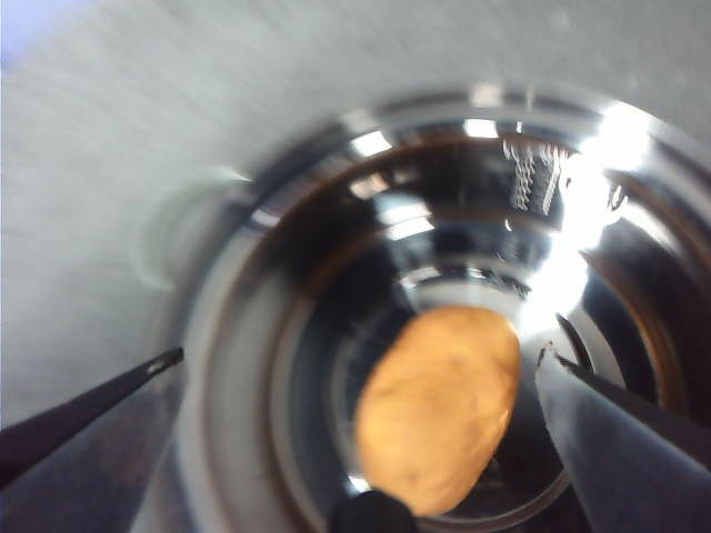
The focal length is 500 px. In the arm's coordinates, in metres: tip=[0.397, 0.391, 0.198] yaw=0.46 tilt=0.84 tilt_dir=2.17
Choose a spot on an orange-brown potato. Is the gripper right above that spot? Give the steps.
Orange-brown potato: pixel (436, 405)
Where the gripper would land: (391, 411)
Gap right in the image ~ 0.017 m
Gap up in the image ~ 0.001 m
Image right, in the arm's axes = (cos(yaw), sin(yaw)) = (cos(0.46), sin(0.46)) = (0.896, 0.444)
Image up, in the arm's axes = (-sin(yaw), cos(yaw)) = (-0.444, 0.896)
Move = gap right * image right + gap up * image up = 0.017 * (0.896, 0.444) + 0.001 * (-0.444, 0.896) = (0.015, 0.008) m
Target = tip + move = (0.397, 0.391) + (0.015, 0.008) = (0.412, 0.399) m
Distance to move = sqrt(0.015**2 + 0.008**2) = 0.017 m
Lined up (within 0.02 m)? 0.017 < 0.02, so yes
